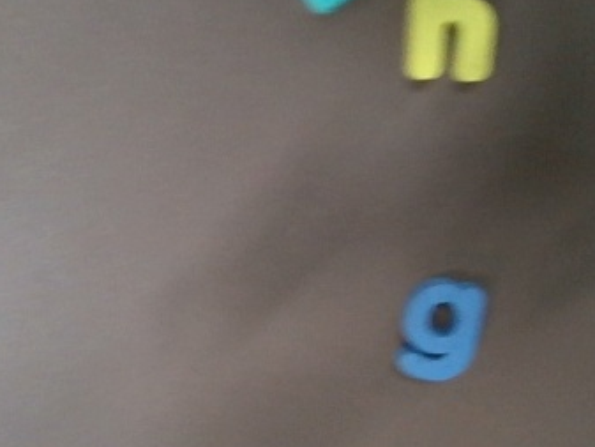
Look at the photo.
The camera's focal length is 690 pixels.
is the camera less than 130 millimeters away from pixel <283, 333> no
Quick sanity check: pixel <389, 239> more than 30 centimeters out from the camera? no
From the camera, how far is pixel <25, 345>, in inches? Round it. 9 inches
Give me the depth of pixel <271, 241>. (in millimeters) 221 millimeters
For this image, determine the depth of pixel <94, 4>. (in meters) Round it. 0.21 meters
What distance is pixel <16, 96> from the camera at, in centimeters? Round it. 21 centimeters
